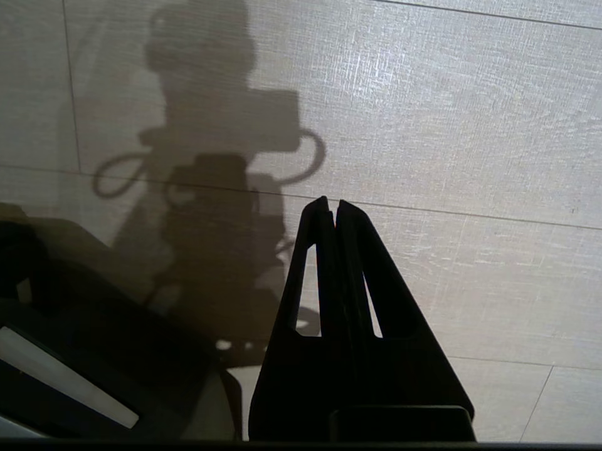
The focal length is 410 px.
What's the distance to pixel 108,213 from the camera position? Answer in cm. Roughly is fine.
46 centimeters
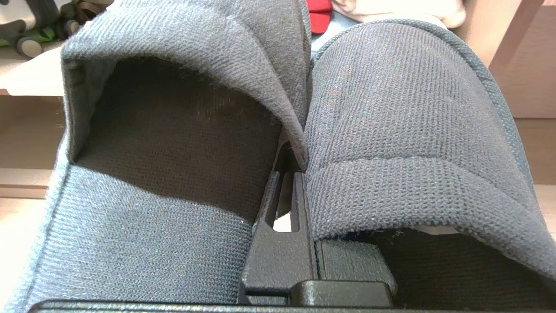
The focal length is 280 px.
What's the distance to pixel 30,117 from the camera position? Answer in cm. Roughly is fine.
120 centimeters
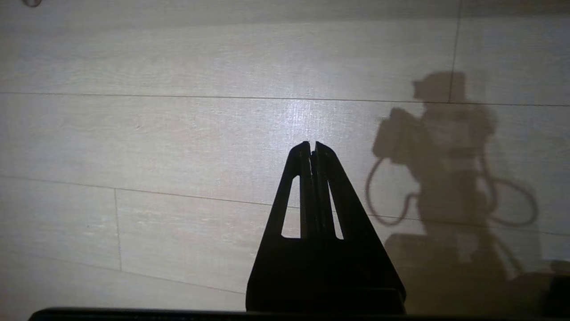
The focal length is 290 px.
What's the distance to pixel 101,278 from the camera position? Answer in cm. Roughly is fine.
69 centimeters
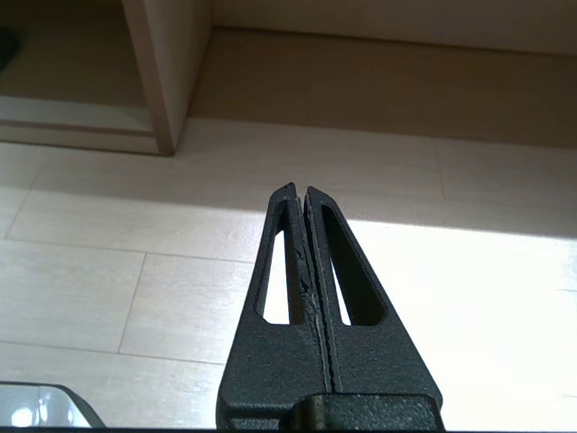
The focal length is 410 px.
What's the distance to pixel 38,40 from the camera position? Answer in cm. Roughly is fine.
104 centimeters
